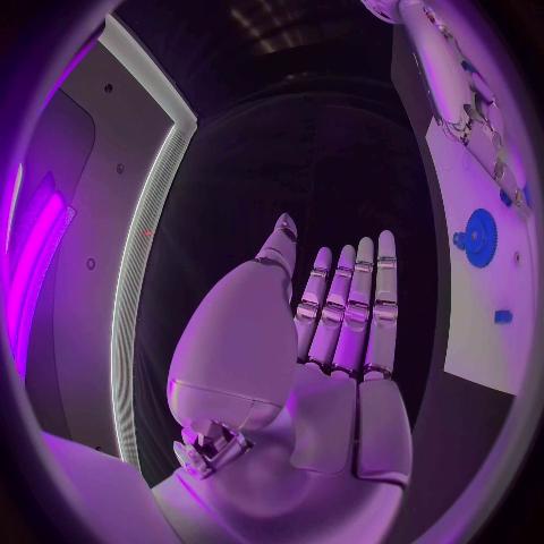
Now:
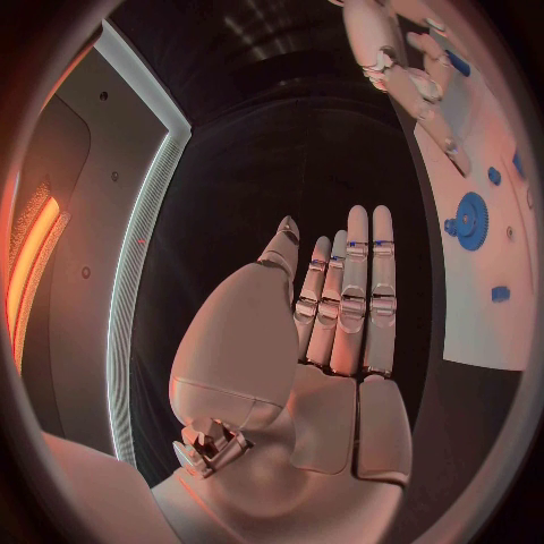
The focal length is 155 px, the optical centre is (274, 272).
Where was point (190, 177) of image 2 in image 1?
[197, 170]
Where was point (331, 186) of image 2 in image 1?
[339, 186]
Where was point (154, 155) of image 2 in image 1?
[160, 147]
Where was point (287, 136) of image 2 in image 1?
[295, 132]
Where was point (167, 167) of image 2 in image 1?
[173, 159]
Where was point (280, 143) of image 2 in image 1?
[288, 139]
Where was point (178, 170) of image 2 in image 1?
[184, 162]
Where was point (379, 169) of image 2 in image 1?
[388, 172]
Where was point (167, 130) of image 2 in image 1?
[172, 122]
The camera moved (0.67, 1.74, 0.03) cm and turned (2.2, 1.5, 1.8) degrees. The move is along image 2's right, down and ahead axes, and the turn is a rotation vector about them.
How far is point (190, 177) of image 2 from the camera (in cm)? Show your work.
Same point in image 1: (197, 170)
Lens distortion: too large to triangulate
Estimated depth ≈ 98.7 cm
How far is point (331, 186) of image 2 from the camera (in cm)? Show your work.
Same point in image 1: (339, 186)
Lens distortion: too large to triangulate
Estimated depth ≈ 51.6 cm
